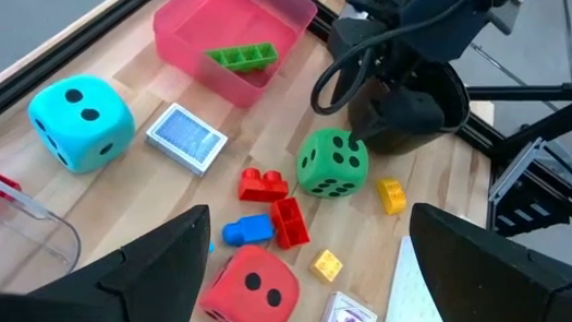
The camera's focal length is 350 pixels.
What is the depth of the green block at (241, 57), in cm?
53.8
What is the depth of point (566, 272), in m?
0.064
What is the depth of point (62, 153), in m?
0.378
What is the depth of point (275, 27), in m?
0.671
